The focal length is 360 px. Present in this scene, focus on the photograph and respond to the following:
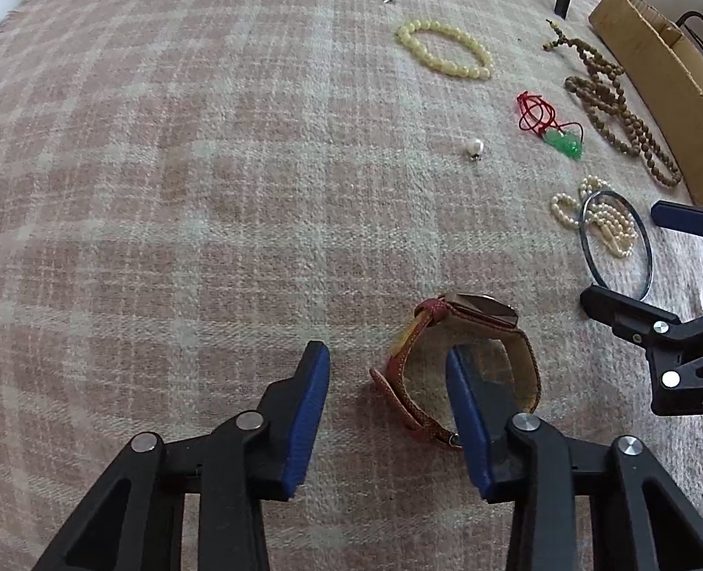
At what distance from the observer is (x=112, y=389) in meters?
0.112

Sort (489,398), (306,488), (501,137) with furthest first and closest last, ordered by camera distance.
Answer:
(501,137) → (306,488) → (489,398)

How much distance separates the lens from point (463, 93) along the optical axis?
176 millimetres

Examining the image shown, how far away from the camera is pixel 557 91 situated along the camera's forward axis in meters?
0.193

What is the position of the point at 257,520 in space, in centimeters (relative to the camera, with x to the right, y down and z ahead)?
(-1.9, 4.5, 5.6)

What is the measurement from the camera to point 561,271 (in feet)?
0.499

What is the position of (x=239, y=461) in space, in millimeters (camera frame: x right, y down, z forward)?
(-24, 37, 66)

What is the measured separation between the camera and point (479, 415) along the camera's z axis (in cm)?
7.9

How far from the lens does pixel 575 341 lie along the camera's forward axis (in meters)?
0.144

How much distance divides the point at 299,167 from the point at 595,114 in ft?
0.706

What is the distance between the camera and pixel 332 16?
181 millimetres

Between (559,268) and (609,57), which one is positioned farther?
(609,57)

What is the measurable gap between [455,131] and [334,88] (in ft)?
0.213

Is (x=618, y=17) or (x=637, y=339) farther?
(x=618, y=17)

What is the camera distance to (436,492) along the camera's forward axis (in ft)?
0.394

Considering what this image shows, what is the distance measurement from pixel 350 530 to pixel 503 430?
0.078 meters

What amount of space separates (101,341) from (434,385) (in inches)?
5.15

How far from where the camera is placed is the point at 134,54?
0.495 feet

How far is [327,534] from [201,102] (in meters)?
0.193

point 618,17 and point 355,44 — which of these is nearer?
point 355,44

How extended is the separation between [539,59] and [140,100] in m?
0.268

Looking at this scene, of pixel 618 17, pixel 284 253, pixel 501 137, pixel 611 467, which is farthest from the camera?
pixel 618 17

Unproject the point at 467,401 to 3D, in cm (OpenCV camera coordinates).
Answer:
(2.9, 3.0, 8.6)
